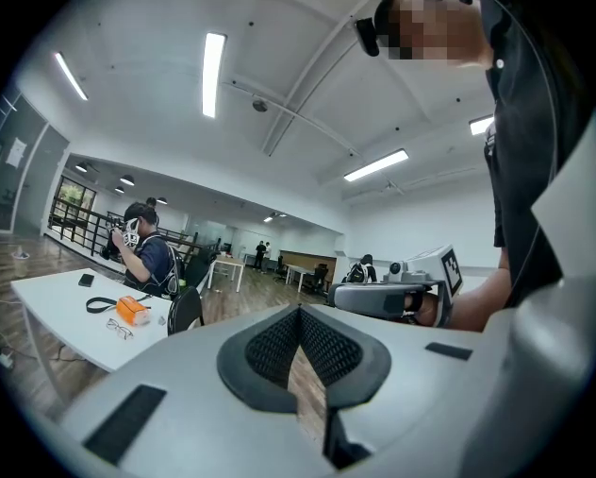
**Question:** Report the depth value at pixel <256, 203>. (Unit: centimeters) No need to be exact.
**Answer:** 295 centimeters

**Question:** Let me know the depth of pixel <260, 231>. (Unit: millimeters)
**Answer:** 6430 millimeters

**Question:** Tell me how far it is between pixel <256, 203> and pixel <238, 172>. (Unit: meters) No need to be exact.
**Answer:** 0.80 meters

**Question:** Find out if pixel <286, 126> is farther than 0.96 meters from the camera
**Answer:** yes

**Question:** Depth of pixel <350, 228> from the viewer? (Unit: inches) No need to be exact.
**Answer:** 160 inches

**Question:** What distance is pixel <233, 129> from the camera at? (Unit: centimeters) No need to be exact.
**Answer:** 247 centimeters

